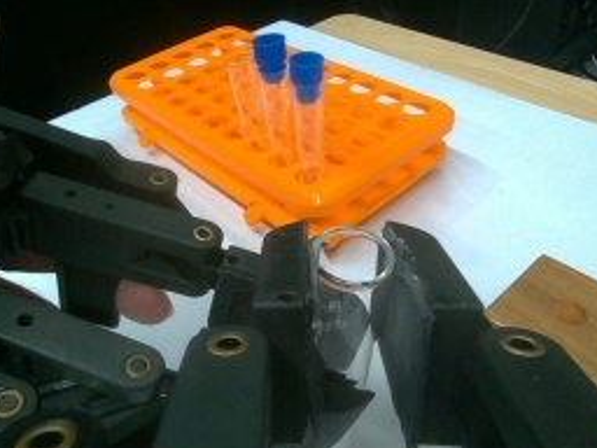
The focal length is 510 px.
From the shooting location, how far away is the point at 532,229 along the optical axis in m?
0.293

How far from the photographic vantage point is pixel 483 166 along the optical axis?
1.124ft

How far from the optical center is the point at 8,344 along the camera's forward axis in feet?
0.302

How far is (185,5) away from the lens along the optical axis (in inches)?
48.82

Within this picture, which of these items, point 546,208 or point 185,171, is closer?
point 546,208

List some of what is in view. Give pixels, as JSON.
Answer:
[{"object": "clear uncapped tube", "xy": [346, 311]}]

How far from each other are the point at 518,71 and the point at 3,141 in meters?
0.463

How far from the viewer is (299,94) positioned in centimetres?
23.9

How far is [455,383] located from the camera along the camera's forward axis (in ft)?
0.229

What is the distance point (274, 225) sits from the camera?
11.77 inches

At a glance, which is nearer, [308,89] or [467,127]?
[308,89]

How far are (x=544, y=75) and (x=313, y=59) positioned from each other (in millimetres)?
322

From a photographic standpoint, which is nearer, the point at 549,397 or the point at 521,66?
the point at 549,397

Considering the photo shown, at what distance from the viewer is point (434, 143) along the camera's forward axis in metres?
0.308

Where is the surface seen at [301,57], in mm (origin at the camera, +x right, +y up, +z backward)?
(2, 76, -234)

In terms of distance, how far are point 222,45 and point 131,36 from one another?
0.830 m

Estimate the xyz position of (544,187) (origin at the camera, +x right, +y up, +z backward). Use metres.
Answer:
(0.155, 0.023, -0.320)

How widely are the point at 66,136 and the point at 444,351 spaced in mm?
116
